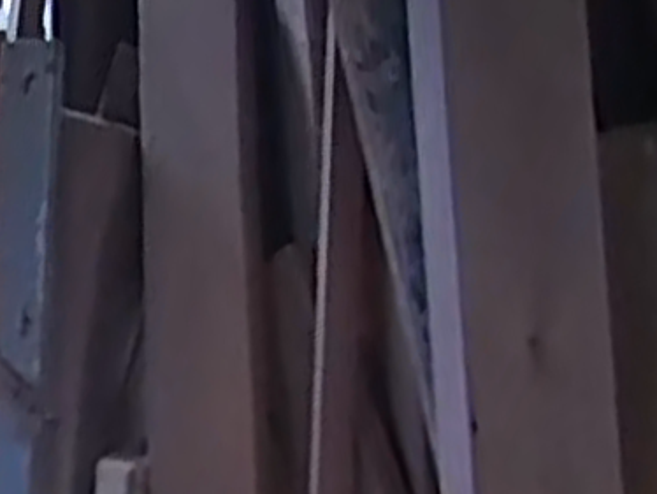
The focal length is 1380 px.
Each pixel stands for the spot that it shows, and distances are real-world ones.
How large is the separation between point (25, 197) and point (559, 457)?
0.55 metres

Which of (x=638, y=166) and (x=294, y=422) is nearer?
(x=638, y=166)

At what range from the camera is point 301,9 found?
49.25 inches

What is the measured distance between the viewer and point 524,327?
3.400ft

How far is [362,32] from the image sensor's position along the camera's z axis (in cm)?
108.8

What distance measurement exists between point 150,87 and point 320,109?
17.5 cm

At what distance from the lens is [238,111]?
1.24 metres

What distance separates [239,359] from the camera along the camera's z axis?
4.115 feet

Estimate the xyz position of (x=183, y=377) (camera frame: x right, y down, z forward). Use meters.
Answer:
(-0.136, 0.122, 1.281)

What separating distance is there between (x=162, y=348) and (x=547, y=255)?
16.52 inches

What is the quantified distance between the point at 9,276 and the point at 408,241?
0.41 metres

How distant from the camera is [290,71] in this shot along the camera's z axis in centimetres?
129.8

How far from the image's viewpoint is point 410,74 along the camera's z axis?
1050mm

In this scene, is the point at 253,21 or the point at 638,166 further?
the point at 253,21

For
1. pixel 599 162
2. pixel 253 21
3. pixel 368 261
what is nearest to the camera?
pixel 599 162

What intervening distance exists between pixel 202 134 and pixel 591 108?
366 mm

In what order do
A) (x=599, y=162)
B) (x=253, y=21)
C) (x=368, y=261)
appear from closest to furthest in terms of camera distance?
(x=599, y=162), (x=368, y=261), (x=253, y=21)

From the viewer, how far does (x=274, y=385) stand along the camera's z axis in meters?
1.25

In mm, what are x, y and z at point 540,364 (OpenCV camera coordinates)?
(159, 89, 1051)

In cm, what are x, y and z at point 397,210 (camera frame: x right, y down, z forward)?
(5.5, -2.9, 111.3)

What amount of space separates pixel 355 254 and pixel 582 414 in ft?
0.76

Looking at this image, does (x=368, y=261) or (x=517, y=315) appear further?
(x=368, y=261)

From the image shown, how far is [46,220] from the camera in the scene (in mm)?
1281
